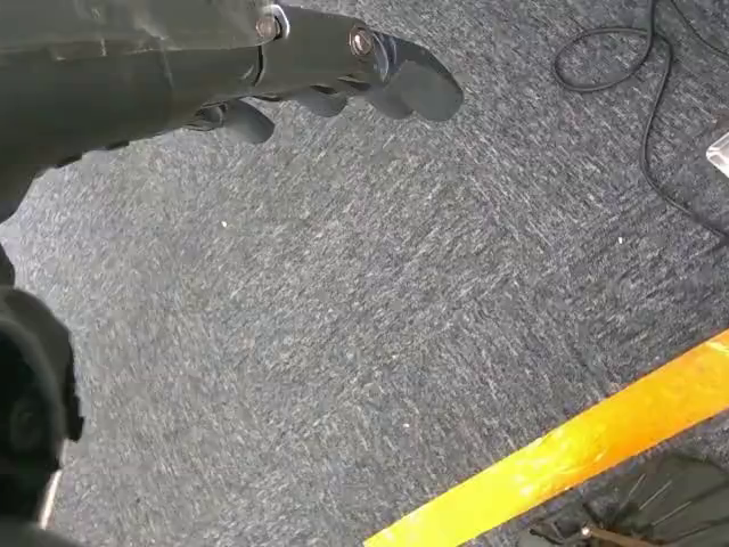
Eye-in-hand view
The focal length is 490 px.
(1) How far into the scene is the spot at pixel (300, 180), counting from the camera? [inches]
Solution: 27.9
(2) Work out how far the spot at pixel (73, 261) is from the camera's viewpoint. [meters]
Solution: 0.967
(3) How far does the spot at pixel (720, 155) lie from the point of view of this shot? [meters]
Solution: 0.466
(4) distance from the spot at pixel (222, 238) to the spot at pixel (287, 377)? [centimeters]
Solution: 25.0
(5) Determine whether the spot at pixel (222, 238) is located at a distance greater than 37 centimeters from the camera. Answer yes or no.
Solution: yes
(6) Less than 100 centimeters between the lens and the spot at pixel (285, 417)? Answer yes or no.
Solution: yes
